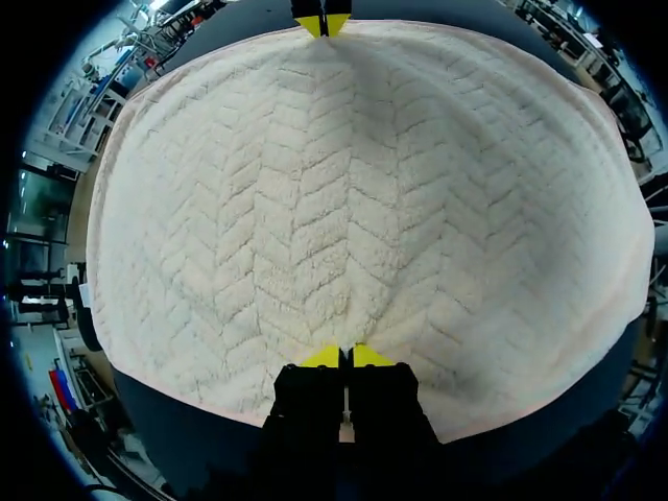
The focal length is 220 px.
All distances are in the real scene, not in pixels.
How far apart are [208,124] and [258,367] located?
16.3cm

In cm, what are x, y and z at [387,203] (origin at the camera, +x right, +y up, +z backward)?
(2.1, 2.6, -10.0)

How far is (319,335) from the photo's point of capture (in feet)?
0.335

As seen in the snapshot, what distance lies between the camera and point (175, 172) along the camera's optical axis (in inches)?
4.52

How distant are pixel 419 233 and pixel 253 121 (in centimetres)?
11.8

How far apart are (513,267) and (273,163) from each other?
0.139 m

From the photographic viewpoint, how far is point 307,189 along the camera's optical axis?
0.104 meters

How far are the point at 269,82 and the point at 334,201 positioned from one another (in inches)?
4.17

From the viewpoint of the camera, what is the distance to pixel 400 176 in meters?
0.100

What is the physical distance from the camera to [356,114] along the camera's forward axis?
0.341ft

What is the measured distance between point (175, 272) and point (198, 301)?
0.026 metres

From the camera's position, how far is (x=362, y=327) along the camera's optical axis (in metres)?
0.101

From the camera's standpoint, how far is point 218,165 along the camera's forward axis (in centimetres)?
11.1

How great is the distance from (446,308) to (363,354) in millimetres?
44

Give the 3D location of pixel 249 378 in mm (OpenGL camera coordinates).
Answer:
(-51, -67, -102)

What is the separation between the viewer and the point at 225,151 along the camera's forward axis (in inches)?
4.36

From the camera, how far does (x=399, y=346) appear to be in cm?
9.9

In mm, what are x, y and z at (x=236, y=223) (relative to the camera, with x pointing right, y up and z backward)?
(-56, 18, -107)
